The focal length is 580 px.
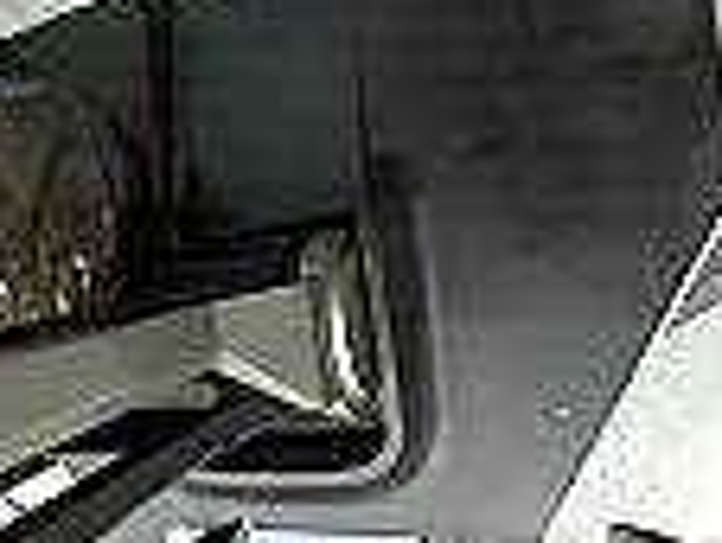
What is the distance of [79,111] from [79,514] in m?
0.30

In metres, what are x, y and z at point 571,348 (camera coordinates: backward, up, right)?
(-0.386, -0.051, 0.141)

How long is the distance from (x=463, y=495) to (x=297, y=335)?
0.18 metres

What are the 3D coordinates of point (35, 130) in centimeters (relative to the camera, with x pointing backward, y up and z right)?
(-36.1, 8.9, -20.5)

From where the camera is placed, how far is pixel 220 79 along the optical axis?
1.541 feet

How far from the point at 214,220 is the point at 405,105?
17.8 cm

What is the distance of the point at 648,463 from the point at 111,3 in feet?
2.35

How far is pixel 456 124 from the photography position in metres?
0.40

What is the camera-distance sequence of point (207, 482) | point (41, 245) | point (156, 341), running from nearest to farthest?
point (156, 341), point (41, 245), point (207, 482)

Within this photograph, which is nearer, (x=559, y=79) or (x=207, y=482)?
(x=559, y=79)

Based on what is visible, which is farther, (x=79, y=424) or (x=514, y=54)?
(x=514, y=54)

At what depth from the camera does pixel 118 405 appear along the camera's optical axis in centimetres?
20.8

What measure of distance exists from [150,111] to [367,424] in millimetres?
308

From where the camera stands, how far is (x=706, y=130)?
360 mm

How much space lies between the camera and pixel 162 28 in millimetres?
483

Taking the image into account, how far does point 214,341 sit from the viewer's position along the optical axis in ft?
0.87

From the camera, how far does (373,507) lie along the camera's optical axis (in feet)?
1.39

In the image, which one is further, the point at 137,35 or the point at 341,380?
the point at 137,35

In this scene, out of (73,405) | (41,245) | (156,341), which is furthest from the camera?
(41,245)

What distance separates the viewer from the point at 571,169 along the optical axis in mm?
383

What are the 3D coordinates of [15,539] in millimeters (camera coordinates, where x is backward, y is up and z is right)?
(-181, -85, -109)

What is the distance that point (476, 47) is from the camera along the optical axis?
1.307 ft

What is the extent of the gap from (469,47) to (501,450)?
279mm
